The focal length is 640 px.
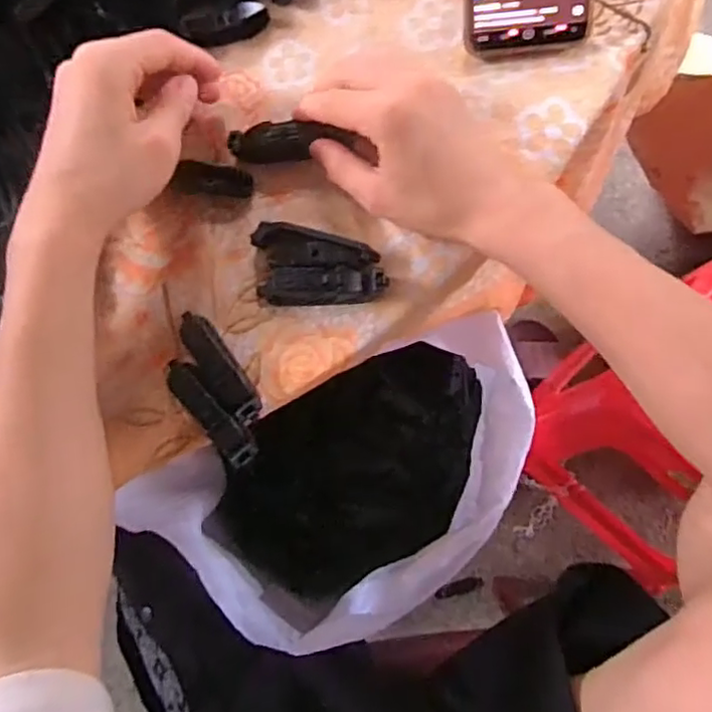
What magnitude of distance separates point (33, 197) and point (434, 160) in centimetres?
20.8

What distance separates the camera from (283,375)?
374mm

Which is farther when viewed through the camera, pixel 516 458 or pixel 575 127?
pixel 516 458

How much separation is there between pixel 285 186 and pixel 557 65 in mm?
189

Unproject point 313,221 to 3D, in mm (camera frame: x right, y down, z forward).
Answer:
(-26, -82, 390)

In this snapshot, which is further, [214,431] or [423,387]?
[423,387]

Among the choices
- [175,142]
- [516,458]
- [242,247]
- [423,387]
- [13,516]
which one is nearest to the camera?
[13,516]

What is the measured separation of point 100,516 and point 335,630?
0.22 metres

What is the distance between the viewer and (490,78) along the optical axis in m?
0.41

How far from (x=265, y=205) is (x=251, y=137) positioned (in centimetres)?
4.1

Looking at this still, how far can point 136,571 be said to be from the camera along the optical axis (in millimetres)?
591

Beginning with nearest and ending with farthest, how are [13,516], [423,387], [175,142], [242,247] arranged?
[13,516], [175,142], [242,247], [423,387]

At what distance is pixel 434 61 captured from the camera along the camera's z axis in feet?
1.34

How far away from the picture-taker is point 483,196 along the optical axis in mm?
341

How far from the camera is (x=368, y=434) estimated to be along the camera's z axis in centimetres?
60.6

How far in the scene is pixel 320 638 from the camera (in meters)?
0.47

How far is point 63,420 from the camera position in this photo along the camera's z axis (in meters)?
0.32

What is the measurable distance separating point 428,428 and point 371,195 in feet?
0.94

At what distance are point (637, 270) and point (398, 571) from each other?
0.925 ft

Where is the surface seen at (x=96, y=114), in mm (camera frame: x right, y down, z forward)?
(-131, -122, 320)

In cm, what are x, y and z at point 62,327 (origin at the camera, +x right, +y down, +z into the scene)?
(-14.8, -1.4, 32.1)

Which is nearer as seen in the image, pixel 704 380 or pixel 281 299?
pixel 704 380

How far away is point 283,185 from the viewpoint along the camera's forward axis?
393 millimetres
